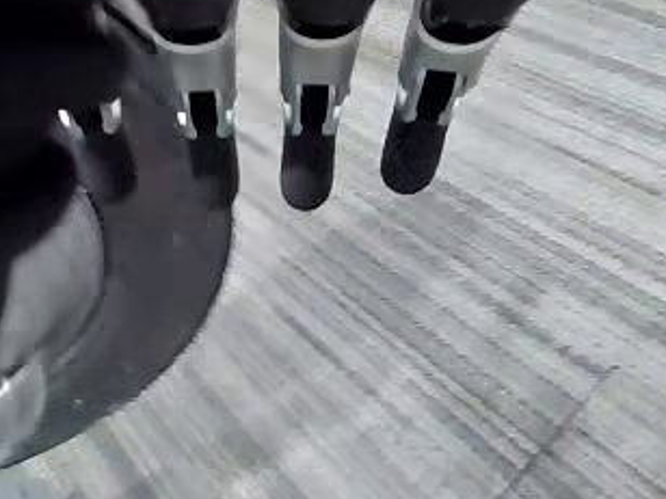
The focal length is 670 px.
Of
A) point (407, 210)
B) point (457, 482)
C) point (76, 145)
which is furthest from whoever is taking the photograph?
point (407, 210)

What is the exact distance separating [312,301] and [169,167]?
47.3 centimetres

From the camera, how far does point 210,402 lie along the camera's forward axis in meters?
0.677

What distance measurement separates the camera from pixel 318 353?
2.119 ft

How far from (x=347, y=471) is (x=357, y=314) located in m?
0.150

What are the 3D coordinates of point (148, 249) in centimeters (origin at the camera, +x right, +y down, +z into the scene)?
(-6.1, 0.0, 22.0)

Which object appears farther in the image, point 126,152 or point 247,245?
point 247,245

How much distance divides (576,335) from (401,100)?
0.449 meters

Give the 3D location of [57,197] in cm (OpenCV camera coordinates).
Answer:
(-2.9, -0.5, 7.1)

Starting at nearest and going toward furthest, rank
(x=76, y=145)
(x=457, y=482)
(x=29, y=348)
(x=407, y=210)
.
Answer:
(x=76, y=145) → (x=29, y=348) → (x=457, y=482) → (x=407, y=210)

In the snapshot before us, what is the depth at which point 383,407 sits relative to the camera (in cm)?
59.2

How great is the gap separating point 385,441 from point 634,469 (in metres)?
0.193

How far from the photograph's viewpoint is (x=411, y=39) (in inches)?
5.58

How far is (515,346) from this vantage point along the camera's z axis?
1.873 ft

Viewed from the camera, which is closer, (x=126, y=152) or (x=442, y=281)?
(x=126, y=152)

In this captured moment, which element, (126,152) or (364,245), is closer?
(126,152)

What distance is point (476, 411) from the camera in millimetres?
557

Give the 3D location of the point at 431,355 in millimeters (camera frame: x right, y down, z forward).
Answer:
(87, 94, 596)

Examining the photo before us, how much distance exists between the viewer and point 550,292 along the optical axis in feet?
1.911

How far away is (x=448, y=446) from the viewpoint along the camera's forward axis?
1.818 ft

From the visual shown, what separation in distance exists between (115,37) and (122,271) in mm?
157

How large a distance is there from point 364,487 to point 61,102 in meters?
0.551

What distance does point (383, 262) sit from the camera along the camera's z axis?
0.660 m
